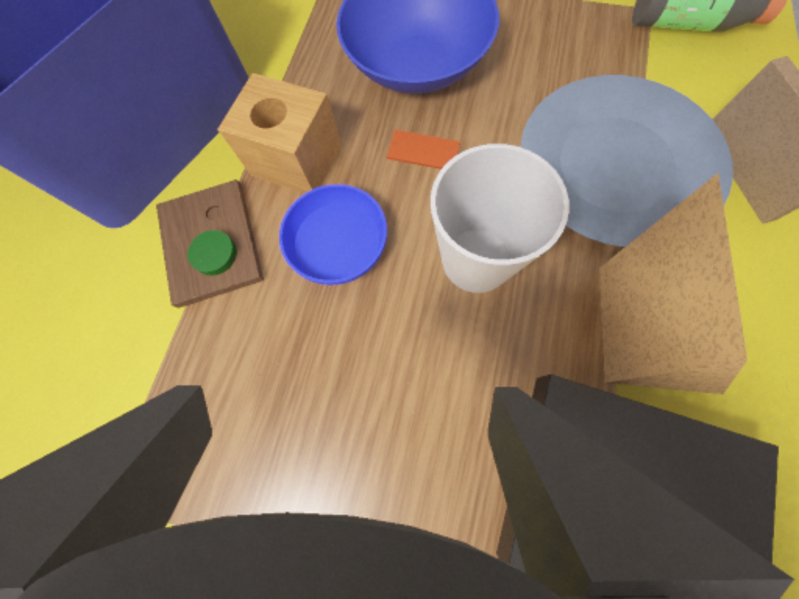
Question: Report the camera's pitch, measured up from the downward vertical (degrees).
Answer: 17°

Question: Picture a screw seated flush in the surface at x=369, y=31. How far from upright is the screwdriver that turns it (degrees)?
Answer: 46°

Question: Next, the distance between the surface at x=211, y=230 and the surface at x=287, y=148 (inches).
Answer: 4.2 inches

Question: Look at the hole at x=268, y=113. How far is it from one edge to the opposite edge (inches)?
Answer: 1.2 inches

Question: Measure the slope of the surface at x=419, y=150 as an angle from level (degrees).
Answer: 0°

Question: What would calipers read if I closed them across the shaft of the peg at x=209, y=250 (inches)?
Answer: 1.5 inches

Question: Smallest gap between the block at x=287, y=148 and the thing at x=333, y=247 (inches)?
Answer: 0.3 inches

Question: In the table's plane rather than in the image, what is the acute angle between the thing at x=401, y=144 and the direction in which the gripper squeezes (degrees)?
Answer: 15°

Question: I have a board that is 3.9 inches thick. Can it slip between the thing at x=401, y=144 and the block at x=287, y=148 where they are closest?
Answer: No

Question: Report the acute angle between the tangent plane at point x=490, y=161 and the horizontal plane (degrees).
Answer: 82°

